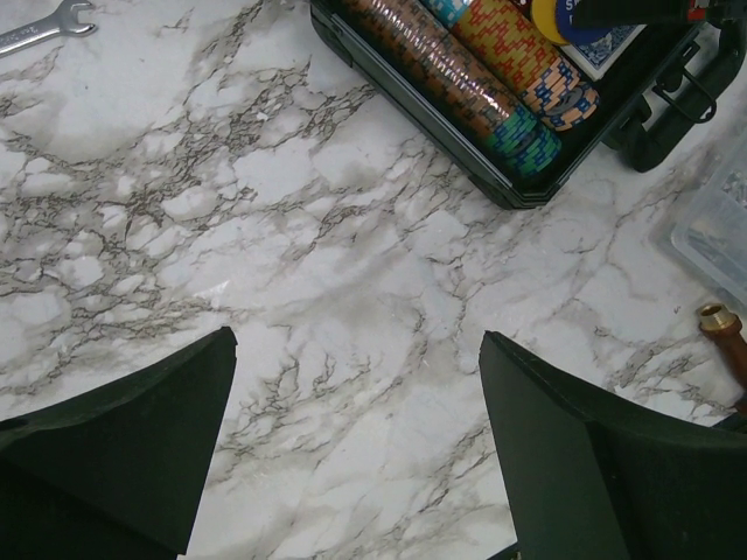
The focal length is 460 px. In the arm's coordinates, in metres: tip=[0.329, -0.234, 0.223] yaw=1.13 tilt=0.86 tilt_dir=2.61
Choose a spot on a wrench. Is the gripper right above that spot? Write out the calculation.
Wrench: pixel (61, 23)
Where the gripper would land: (339, 305)
Error right in the image: about -0.197 m
Error up in the image: about 0.201 m
Image right, in the arm's axes = (cos(yaw), sin(yaw)) = (cos(1.13), sin(1.13)) = (0.427, 0.904)
Image up, in the arm's axes = (-sin(yaw), cos(yaw)) = (-0.904, 0.427)
Move = error right * image right + error up * image up = -0.197 * (0.427, 0.904) + 0.201 * (-0.904, 0.427) = (-0.266, -0.092) m
Target = tip + move = (0.329, -0.234) + (-0.266, -0.092) = (0.063, -0.326) m
Length of the move = sqrt((-0.266)^2 + (-0.092)^2) = 0.281 m
Lined up (within 0.02 m)? 0.281 >= 0.02, so no
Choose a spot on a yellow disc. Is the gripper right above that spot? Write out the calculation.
Yellow disc: pixel (545, 18)
Where the gripper would land: (339, 305)
Error right in the image: about 0.144 m
Error up in the image: about 0.205 m
Image right, in the arm's axes = (cos(yaw), sin(yaw)) = (cos(1.13), sin(1.13)) = (0.427, 0.904)
Image up, in the arm's axes = (-sin(yaw), cos(yaw)) = (-0.904, 0.427)
Move = error right * image right + error up * image up = 0.144 * (0.427, 0.904) + 0.205 * (-0.904, 0.427) = (-0.124, 0.218) m
Target = tip + move = (0.329, -0.234) + (-0.124, 0.218) = (0.205, -0.016) m
Length of the move = sqrt((-0.124)^2 + 0.218^2) = 0.251 m
Lined up (within 0.02 m)? 0.251 >= 0.02, so no
